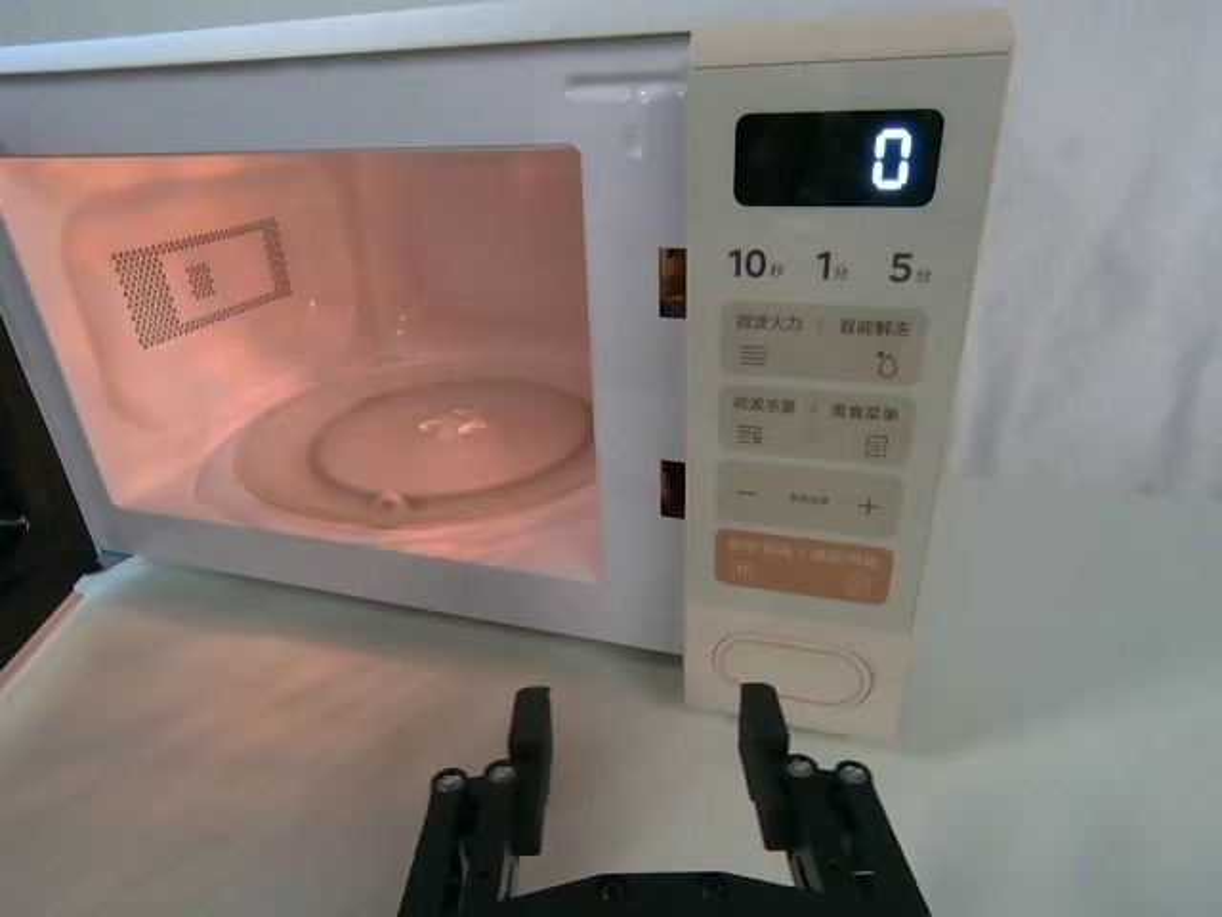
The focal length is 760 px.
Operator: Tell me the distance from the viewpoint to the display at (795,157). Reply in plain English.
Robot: The display at (795,157) is at a depth of 203 millimetres.
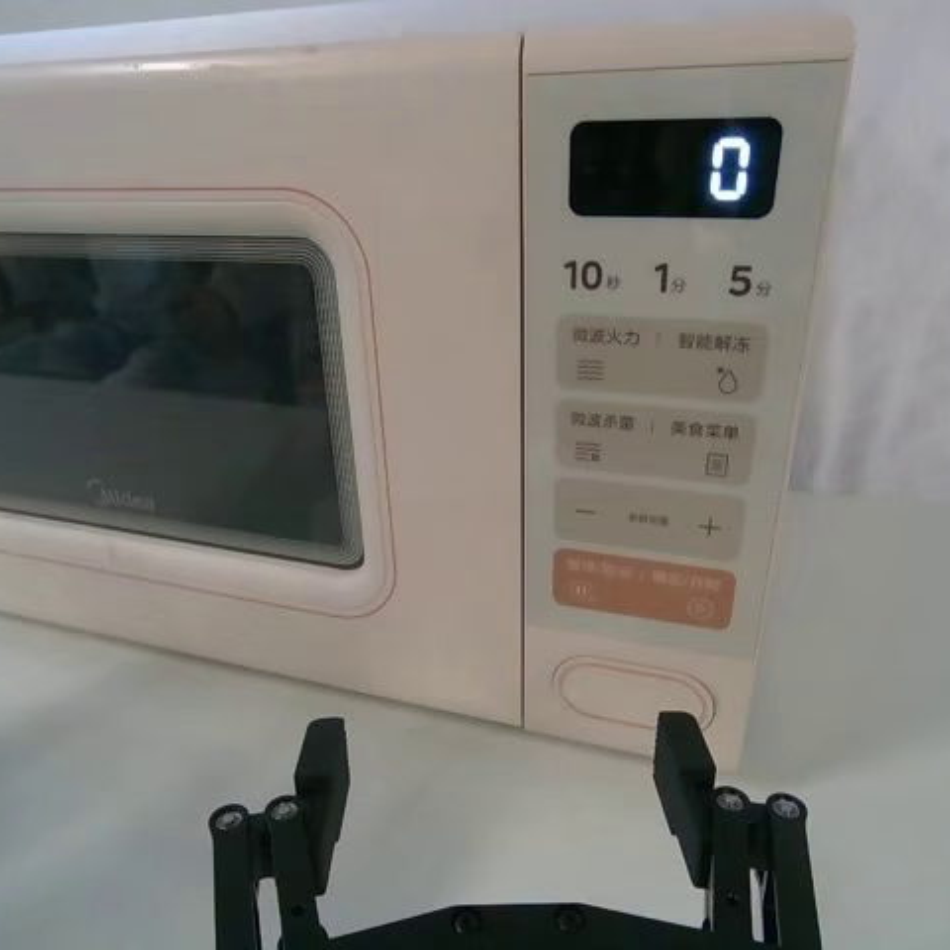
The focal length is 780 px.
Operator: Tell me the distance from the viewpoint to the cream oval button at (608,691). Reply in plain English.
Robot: The cream oval button at (608,691) is at a depth of 282 millimetres.
